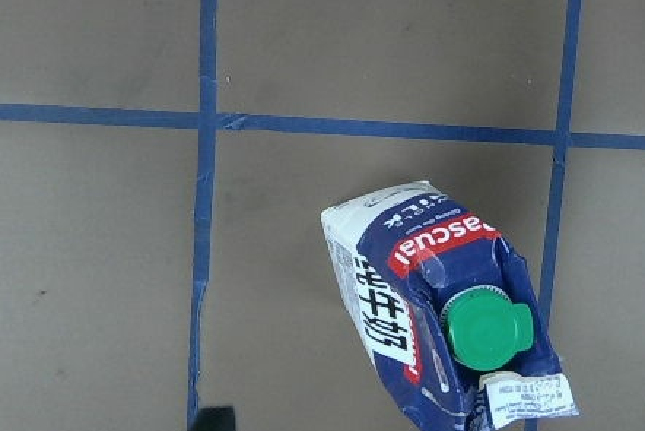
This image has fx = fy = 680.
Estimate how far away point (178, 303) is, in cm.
43.3
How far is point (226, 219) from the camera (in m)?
0.432
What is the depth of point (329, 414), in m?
0.466
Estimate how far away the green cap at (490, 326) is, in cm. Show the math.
True span ≈ 3.5 cm
Opposite edges: (448, 341), (529, 313)
Span in the image = √((529 - 448)² + (341 - 313)²) = 86 px
Distance from the camera = focal length · true span / span in the image = 680 · 3.5 / 86 = 27.7 cm
